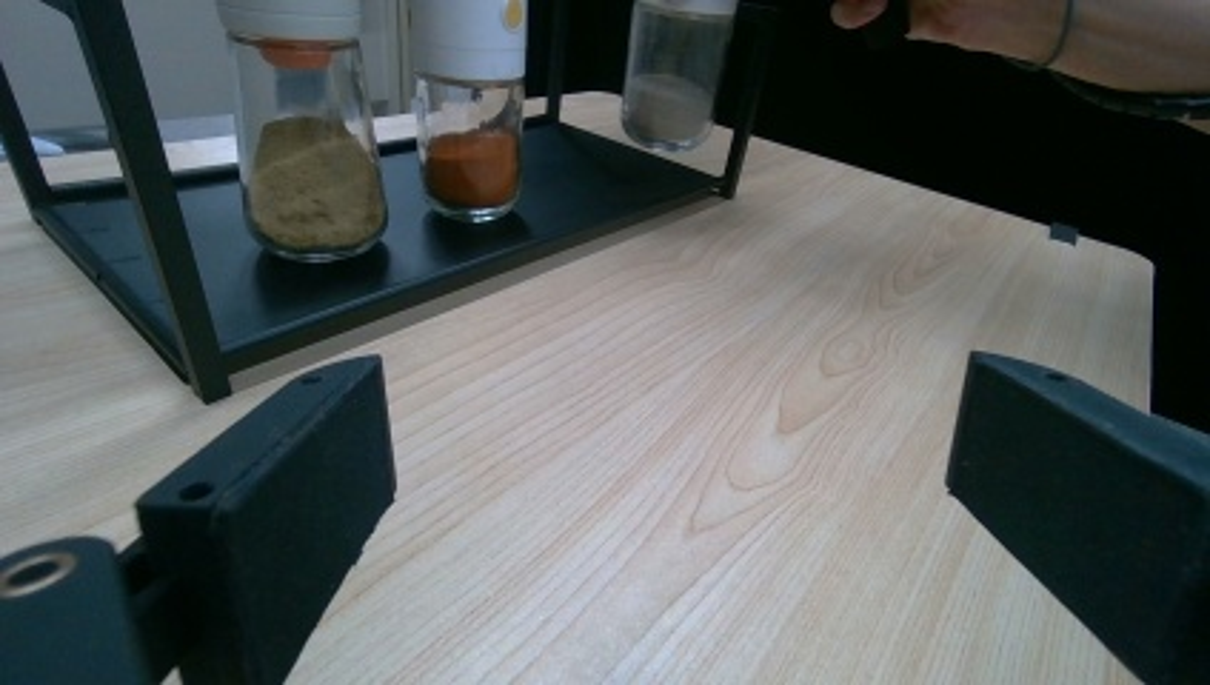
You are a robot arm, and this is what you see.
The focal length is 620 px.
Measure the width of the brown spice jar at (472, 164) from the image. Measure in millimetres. Somewhere near 58 mm.
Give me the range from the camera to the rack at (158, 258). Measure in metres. I'd say 0.226 m.
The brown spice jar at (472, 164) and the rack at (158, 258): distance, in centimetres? Approximately 20.1 cm.
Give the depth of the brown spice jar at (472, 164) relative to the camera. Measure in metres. The depth is 0.391 m.
